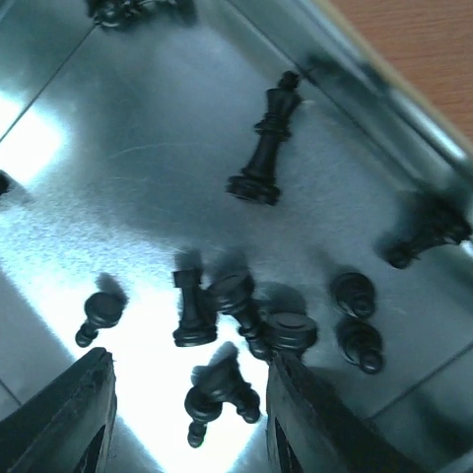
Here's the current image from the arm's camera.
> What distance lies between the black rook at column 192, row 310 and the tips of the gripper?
roughly 0.050 m
